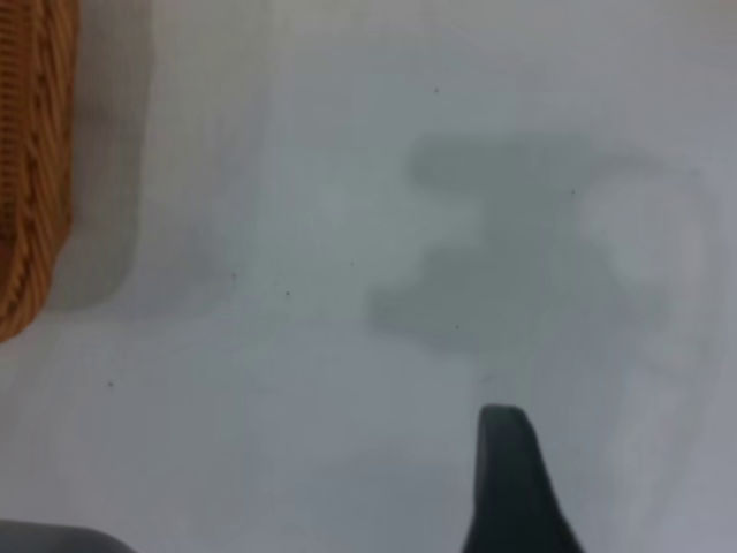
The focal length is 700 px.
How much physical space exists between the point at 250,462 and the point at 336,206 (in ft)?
0.494

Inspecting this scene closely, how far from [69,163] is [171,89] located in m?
0.064

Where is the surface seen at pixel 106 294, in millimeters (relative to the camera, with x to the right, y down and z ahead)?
(-139, 6, 382)

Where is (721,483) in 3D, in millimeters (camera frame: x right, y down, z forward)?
(199, 112, 392)

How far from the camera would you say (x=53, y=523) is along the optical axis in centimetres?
39.8

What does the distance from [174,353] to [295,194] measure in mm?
110

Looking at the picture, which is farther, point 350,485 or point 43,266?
point 350,485

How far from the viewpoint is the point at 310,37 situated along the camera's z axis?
365mm

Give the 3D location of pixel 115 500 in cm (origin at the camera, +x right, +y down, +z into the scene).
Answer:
(-13.8, 12.2, 39.6)

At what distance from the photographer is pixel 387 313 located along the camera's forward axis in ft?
1.254

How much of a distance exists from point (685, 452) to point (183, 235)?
299 millimetres

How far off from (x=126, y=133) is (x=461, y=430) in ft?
0.793

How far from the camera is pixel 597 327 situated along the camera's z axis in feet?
1.254

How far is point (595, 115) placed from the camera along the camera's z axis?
1.210ft

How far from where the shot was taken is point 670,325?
0.382 meters

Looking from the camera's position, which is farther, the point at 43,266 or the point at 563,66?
the point at 563,66

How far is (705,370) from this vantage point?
38.5 centimetres

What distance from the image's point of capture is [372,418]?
0.389 metres

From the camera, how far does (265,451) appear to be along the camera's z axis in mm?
392

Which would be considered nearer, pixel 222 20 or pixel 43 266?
pixel 43 266

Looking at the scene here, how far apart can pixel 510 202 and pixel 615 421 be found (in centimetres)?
13.4
